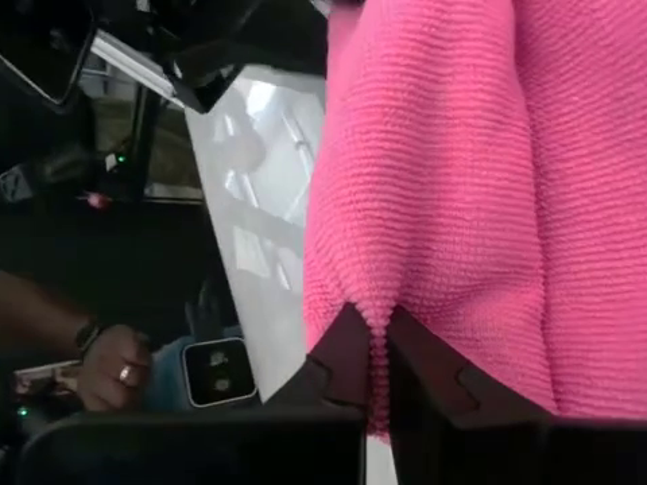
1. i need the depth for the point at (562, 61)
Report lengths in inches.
About 4.5 in from the camera.
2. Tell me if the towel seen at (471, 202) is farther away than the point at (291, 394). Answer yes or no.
Yes.
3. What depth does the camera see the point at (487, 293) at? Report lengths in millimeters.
107 mm, roughly.
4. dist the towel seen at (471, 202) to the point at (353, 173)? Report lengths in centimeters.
It's about 2.9 cm.
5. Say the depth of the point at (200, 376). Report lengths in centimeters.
Approximately 27.7 cm.
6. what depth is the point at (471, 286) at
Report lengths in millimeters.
105 mm or so.
